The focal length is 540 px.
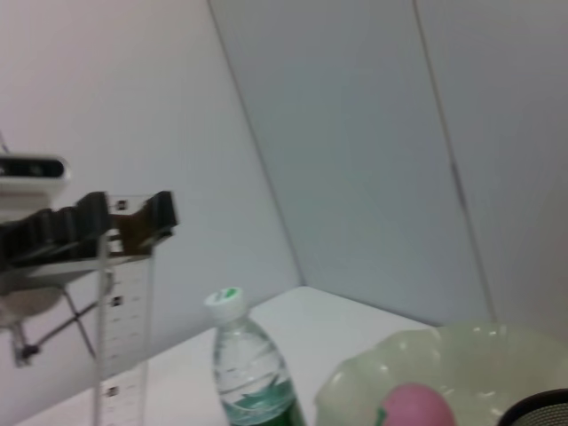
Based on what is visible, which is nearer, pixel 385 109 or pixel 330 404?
pixel 330 404

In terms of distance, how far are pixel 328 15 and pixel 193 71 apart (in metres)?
0.301

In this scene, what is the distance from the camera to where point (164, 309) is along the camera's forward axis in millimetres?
859

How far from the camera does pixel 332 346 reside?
67.8cm

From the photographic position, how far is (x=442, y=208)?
1.867 ft

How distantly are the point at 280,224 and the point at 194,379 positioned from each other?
0.997ft

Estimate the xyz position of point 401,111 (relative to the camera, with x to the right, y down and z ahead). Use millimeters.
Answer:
(118, -109, 569)

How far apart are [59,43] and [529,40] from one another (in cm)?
63.6

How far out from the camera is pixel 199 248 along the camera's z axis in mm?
869

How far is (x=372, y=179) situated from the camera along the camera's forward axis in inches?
25.74

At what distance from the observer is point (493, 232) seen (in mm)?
522

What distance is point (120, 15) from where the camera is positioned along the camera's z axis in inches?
31.60

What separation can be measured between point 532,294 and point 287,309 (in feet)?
1.372

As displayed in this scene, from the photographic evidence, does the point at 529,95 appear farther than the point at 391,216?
No

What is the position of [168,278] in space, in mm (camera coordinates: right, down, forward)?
(-194, 102, 856)

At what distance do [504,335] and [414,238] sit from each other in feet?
0.546

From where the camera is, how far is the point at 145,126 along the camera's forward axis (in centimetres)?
82.3

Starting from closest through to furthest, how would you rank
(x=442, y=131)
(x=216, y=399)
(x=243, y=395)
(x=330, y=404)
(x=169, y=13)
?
1. (x=243, y=395)
2. (x=330, y=404)
3. (x=442, y=131)
4. (x=216, y=399)
5. (x=169, y=13)

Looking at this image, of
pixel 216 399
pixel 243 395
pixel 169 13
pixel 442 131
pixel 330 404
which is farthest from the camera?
pixel 169 13

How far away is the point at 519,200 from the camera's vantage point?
48.3 cm

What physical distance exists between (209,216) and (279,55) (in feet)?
0.928

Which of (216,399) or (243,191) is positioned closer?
(216,399)

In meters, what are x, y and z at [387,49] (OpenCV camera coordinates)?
(0.100, -0.170, 0.555)
